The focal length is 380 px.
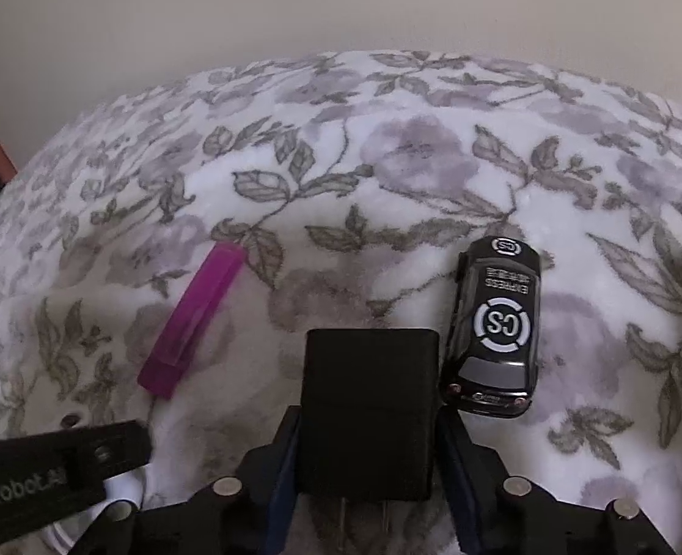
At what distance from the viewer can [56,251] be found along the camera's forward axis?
0.808 feet

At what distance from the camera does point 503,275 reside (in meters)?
0.119

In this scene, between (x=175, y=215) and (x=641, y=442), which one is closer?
(x=641, y=442)

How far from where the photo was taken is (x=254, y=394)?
13.7 cm

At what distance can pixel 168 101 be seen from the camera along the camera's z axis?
1.252 ft

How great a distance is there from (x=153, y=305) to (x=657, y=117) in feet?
1.232

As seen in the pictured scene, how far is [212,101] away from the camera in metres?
0.331

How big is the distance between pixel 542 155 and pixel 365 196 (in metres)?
0.105

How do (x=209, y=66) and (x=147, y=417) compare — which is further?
(x=209, y=66)

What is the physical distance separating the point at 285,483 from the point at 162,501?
7.6cm

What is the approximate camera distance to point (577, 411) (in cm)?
10.6

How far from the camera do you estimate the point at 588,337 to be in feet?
0.396

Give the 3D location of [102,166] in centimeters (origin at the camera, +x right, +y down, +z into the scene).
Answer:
(-24.6, -12.0, 32.0)

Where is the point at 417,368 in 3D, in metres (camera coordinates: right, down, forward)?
(0.021, 0.025, 0.101)

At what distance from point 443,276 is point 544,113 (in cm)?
16.2

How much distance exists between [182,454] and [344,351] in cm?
8.2

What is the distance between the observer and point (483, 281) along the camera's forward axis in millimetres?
119

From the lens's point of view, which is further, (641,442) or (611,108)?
(611,108)

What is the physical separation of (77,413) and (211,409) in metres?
0.086

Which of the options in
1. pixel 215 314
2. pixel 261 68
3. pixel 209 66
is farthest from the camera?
pixel 209 66

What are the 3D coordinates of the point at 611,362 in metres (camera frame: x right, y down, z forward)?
(0.102, 0.030, 0.112)

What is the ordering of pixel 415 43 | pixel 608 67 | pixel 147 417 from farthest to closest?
pixel 415 43
pixel 608 67
pixel 147 417

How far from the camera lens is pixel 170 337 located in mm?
152
